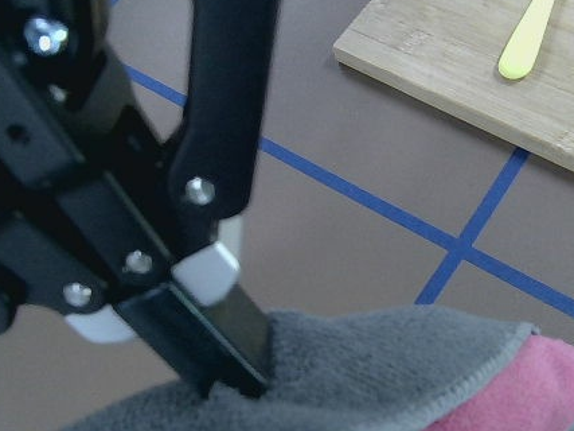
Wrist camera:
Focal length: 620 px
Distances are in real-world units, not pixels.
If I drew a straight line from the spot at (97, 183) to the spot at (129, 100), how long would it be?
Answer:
approx. 21 mm
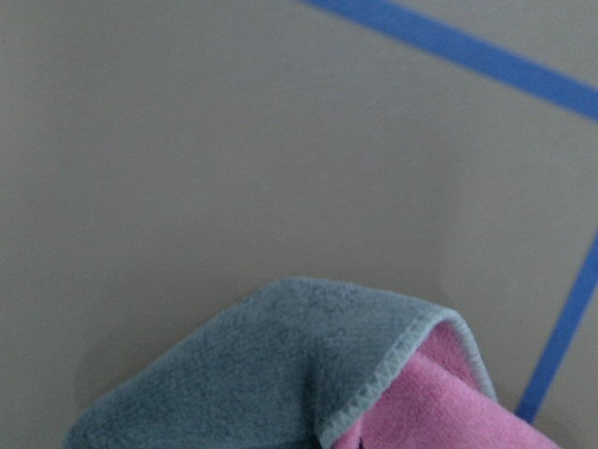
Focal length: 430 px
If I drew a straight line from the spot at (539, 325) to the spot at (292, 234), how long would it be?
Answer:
approx. 109 mm
